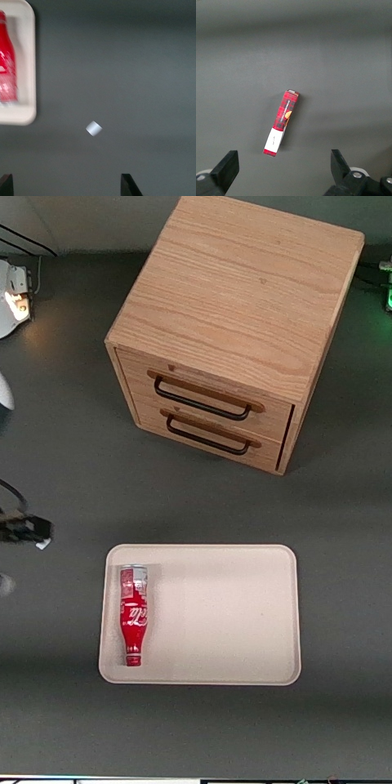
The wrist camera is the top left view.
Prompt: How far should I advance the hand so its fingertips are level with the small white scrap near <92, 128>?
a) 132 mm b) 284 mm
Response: b

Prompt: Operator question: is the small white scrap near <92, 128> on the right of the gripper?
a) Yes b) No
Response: a

